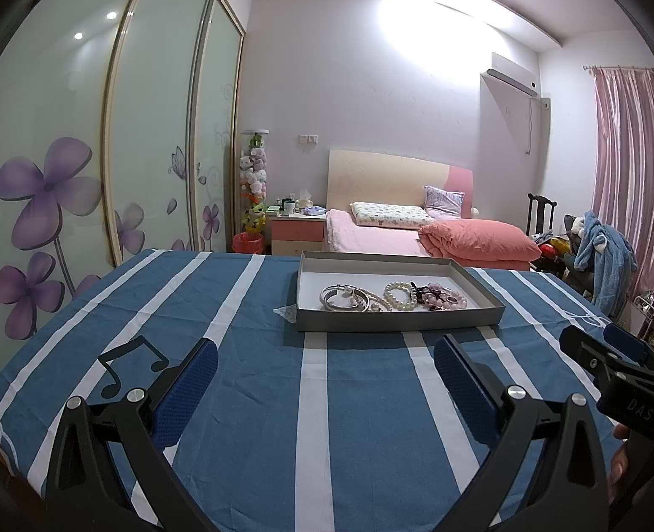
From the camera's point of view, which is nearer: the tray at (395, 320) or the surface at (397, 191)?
the tray at (395, 320)
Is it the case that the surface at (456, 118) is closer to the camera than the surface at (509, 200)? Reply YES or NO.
YES
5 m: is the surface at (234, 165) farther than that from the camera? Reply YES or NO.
NO
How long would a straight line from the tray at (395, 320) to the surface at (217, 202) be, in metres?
roughly 1.92 m
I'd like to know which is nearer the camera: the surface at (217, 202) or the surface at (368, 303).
the surface at (368, 303)
